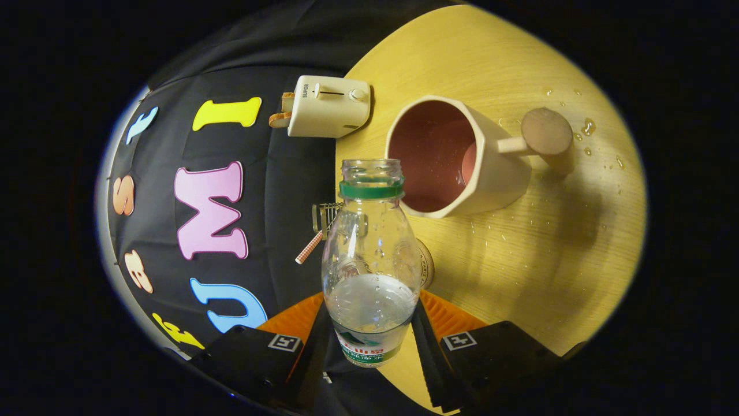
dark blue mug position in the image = not found
